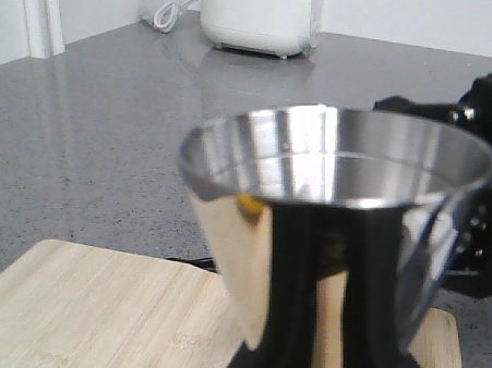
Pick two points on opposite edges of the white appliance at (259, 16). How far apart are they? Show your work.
Real size ≈ 21.1 cm
Edge pixels: (201, 16), (320, 16)
Apparent size = 320 - 201 = 119 px
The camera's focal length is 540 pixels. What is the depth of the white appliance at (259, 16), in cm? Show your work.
Distance = focal length × real size / apparent size = 540 × 21.1 / 119 = 95.7 cm
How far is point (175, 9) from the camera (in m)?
1.031
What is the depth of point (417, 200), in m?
0.068
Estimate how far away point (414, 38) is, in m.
1.260
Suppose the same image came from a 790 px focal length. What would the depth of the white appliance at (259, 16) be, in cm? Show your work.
Distance = focal length × real size / apparent size = 790 × 21.1 / 119 = 140.1 cm
